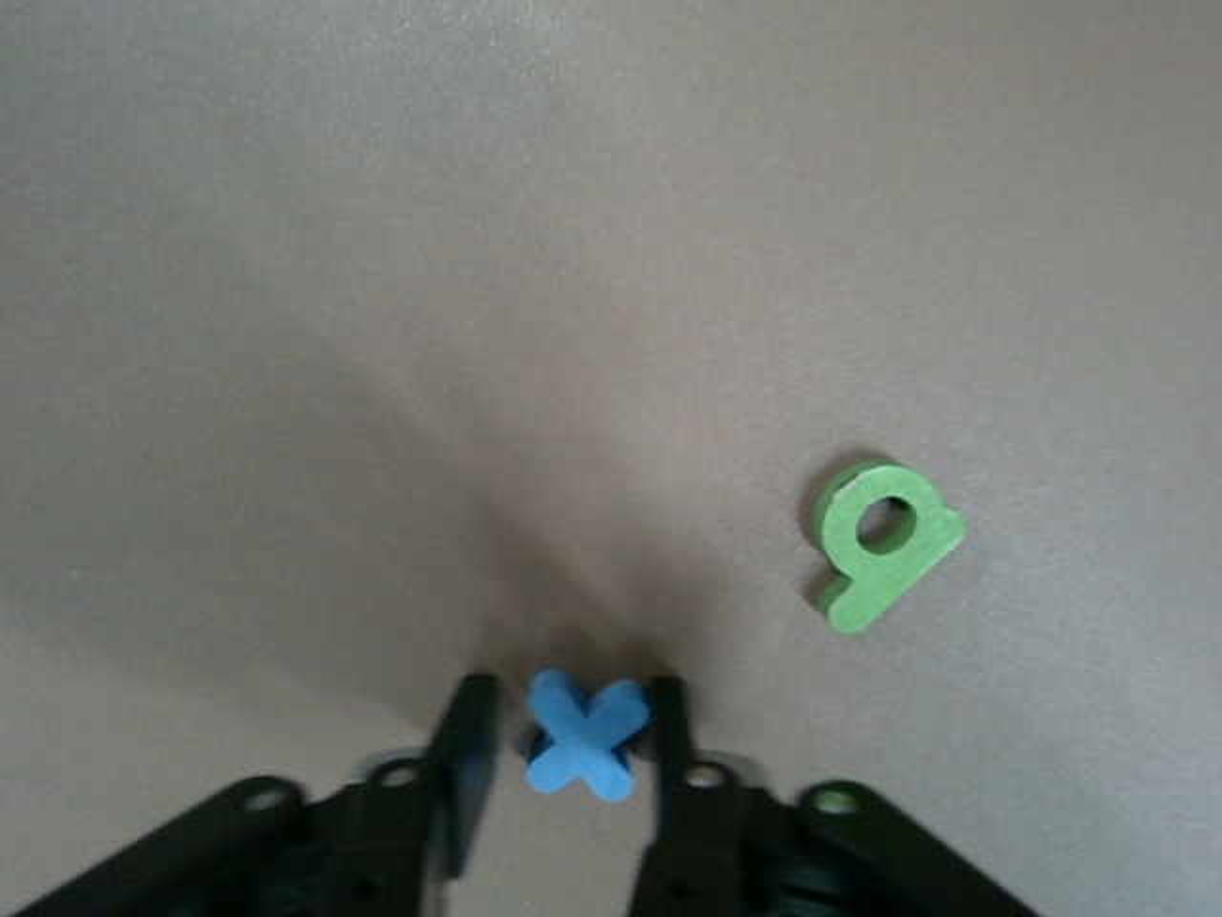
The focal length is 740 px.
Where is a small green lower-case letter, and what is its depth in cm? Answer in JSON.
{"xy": [881, 572], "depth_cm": 14.2}
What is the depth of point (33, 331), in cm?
14.3
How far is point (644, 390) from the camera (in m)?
0.144
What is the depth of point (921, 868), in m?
0.095
